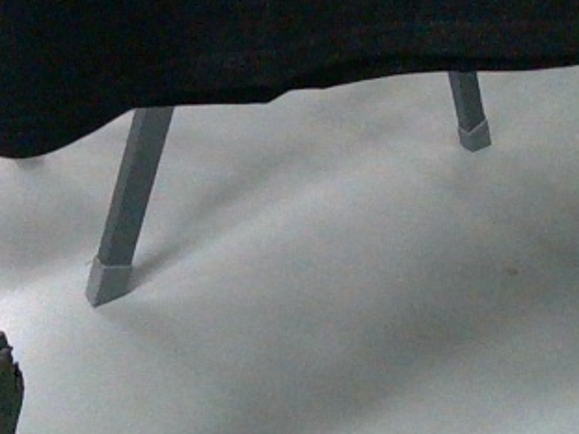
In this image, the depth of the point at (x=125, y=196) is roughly 760 mm.
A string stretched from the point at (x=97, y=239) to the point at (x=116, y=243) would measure 211 mm.
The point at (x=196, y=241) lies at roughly 997 mm from the camera.
